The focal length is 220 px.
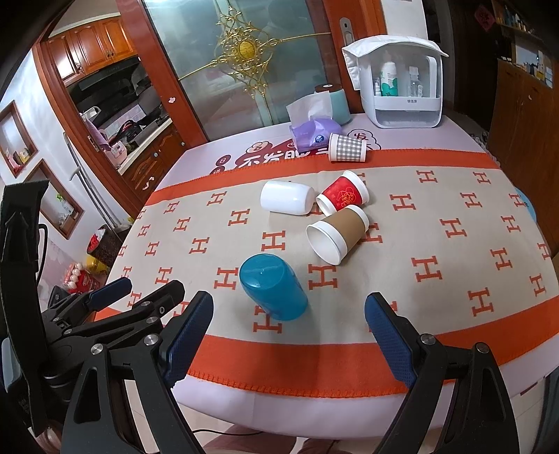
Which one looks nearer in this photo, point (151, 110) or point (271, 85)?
point (271, 85)

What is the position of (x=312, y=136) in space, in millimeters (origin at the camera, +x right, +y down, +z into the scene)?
(68, -291, 552)

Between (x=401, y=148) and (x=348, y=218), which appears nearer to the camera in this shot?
(x=348, y=218)

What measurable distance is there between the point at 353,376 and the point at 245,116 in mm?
946

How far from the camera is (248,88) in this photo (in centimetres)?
68.7

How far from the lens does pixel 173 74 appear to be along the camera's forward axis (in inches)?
23.00

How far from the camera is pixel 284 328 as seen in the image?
0.309m

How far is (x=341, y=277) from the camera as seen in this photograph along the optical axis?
33.5 centimetres

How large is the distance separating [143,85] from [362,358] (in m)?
2.918

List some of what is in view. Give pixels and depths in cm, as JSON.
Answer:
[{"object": "blue plastic cup", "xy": [273, 288], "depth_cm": 23.9}, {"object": "brown-sleeved paper cup", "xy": [337, 232], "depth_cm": 31.1}, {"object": "red paper cup", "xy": [344, 197], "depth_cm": 36.7}, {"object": "teal canister", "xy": [337, 101], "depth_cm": 56.9}, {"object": "white plastic cup", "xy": [287, 197], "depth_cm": 40.8}, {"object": "checked paper cup", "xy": [348, 147], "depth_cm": 46.2}]

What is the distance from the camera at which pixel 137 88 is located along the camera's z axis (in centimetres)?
150.4

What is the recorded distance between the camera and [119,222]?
128.7 cm

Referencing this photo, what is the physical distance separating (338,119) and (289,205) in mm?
417

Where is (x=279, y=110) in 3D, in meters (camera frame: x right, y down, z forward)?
(-0.036, -0.534, 0.772)

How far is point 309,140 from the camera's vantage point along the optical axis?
55.5 cm

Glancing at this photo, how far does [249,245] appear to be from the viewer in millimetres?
425

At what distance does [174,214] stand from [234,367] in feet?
1.544

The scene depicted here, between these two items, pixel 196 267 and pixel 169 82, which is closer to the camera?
pixel 196 267
